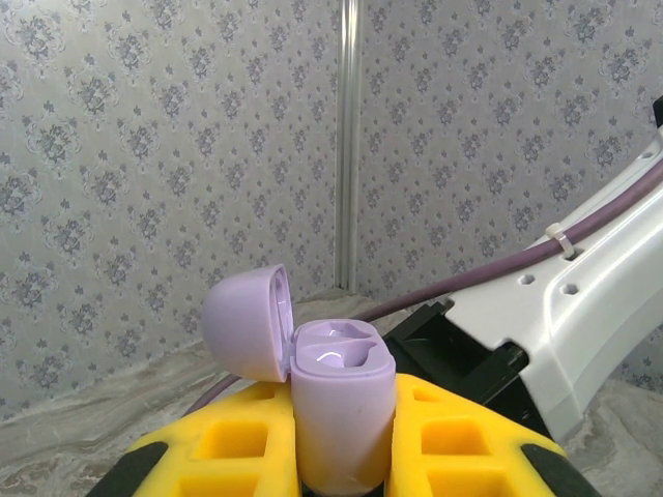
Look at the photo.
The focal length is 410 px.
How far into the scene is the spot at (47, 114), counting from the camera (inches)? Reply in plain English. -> The camera is separated from the spot at (47, 114) by 21.3 in.
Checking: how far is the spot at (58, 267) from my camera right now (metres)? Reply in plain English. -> The distance between the lens and the spot at (58, 267) is 0.593 m.
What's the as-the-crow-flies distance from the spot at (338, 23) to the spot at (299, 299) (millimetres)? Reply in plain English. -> The 3D distance between the spot at (338, 23) and the spot at (299, 299) comes to 637 mm.
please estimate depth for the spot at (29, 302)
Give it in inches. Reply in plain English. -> The distance from the camera to the spot at (29, 302) is 22.7 in.
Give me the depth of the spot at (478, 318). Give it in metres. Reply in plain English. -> The spot at (478, 318) is at a depth of 0.163 m.
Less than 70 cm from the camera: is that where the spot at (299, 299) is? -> Nope.
